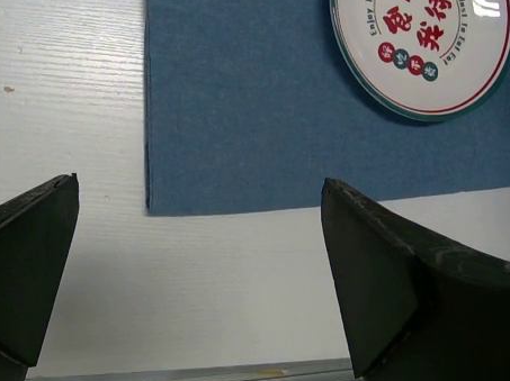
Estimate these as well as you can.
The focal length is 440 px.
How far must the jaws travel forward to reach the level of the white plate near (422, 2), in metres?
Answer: 0.272
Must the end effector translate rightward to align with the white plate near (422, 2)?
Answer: yes
